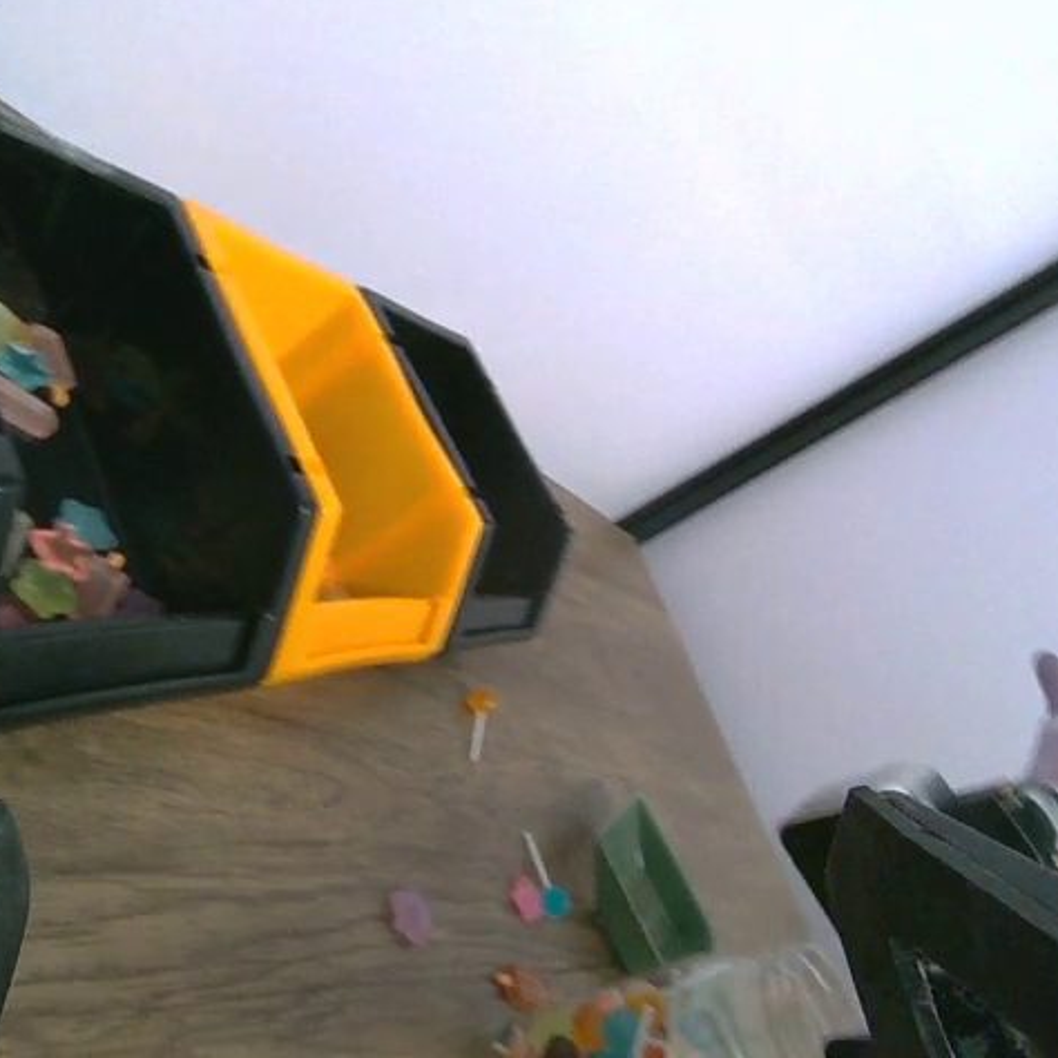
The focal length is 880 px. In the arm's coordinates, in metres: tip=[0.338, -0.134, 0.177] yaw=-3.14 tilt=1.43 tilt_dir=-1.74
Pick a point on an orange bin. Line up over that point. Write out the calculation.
Orange bin: pixel (400, 527)
Where the gripper would land: left of the image
Offset right in the image ≈ 0.115 m
Offset up in the image ≈ 0.271 m
Image right, in the arm's axes = (cos(yaw), sin(yaw)) = (cos(-3.14), sin(-3.14)) = (-1.000, -0.002)
Image up, in the arm's axes = (-sin(yaw), cos(yaw)) = (0.002, -1.000)
Move = offset right × image right + offset up × image up = 0.115 × (-1.000, -0.002) + 0.271 × (0.002, -1.000) = (-0.114, -0.271) m
Goal = tip + move = (0.338, -0.134) + (-0.114, -0.271) = (0.224, -0.405) m
Distance to move = √((-0.114)² + (-0.271)²) = 0.294 m
Already lined up (within 0.02 m)? 0.294 ≥ 0.02, so no
